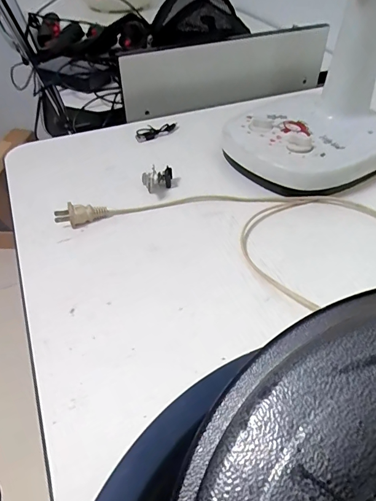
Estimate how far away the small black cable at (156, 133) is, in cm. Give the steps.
Opposite edges: (135, 138), (176, 123)
Actual span ≈ 6.6 cm
Span in pixels = √((176 - 135)² + (138 - 123)²) = 44 px
Focal length ≈ 390 px
Distance = focal length · actual span / span in pixels = 390 · 6.6 / 44 = 58.5 cm
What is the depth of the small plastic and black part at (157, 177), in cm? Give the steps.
Opposite edges: (141, 179), (172, 179)
Actual span ≈ 3.8 cm
Span in pixels = 172 - 141 = 31 px
Distance = focal length · actual span / span in pixels = 390 · 3.8 / 31 = 47.8 cm
